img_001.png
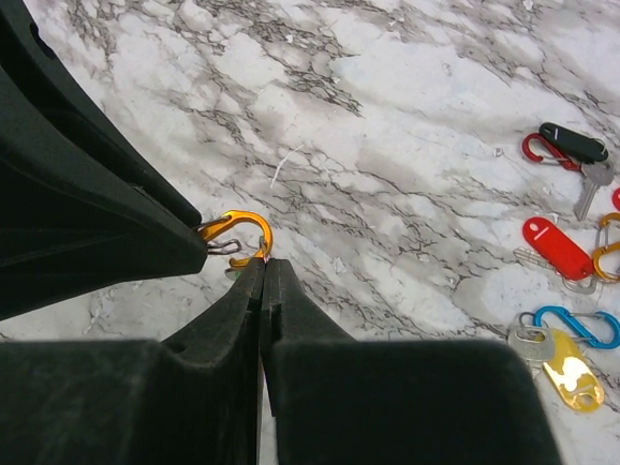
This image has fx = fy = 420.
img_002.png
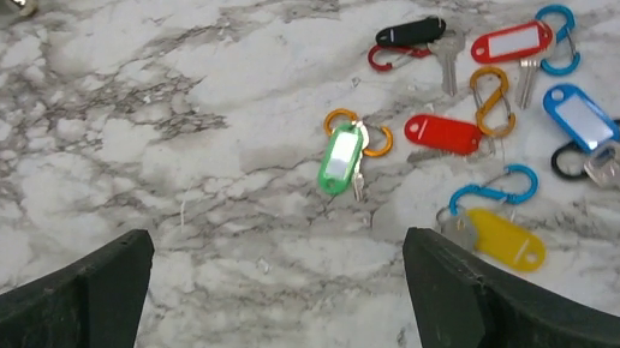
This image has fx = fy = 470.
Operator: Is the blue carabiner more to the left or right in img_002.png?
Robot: right
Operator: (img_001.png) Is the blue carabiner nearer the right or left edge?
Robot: right
